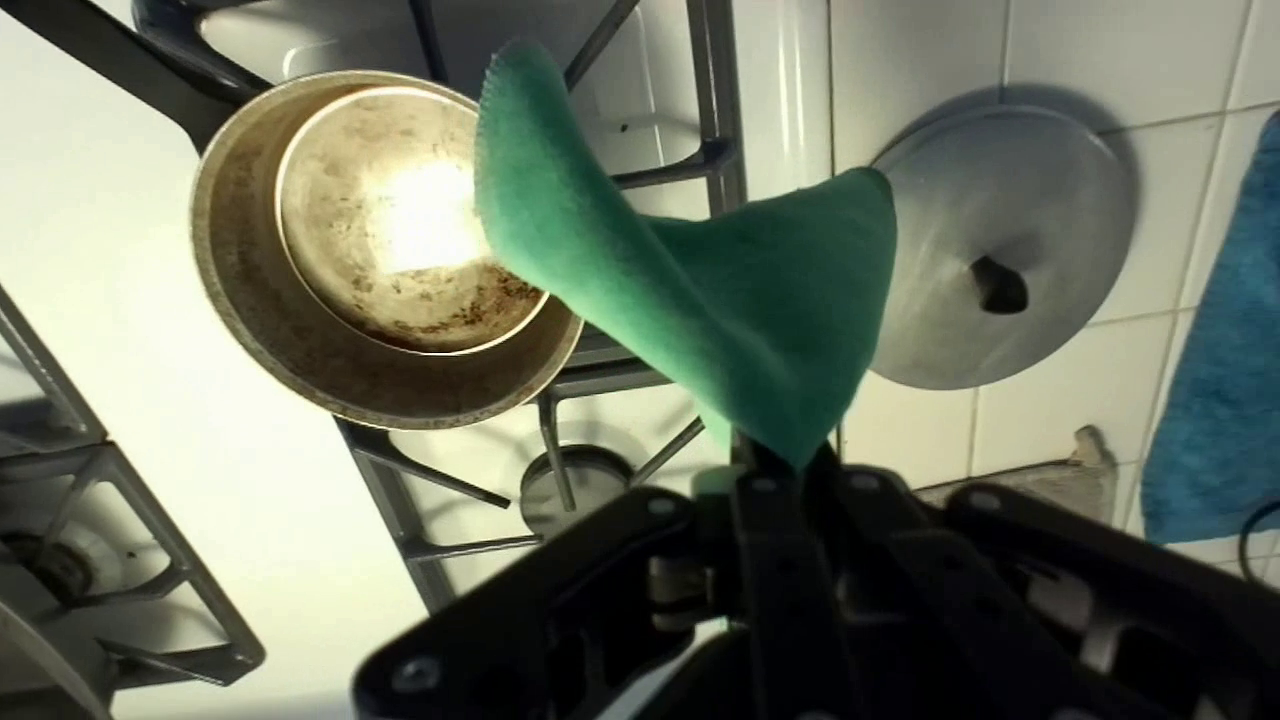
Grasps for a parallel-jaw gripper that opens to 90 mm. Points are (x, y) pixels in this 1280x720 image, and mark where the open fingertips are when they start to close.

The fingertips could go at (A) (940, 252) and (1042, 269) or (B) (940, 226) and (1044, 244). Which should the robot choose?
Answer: A

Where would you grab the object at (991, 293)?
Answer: [[949, 304], [1020, 243]]

